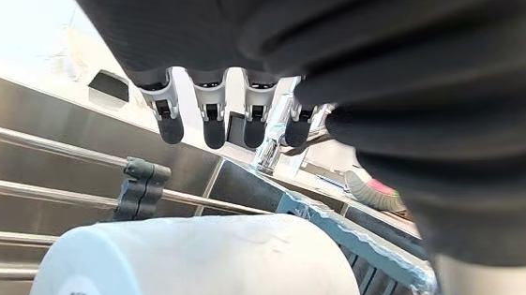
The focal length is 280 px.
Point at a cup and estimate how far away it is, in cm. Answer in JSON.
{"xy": [203, 277], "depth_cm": 9.9}
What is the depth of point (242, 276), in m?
0.11
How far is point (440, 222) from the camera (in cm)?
7.0
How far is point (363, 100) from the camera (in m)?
0.07
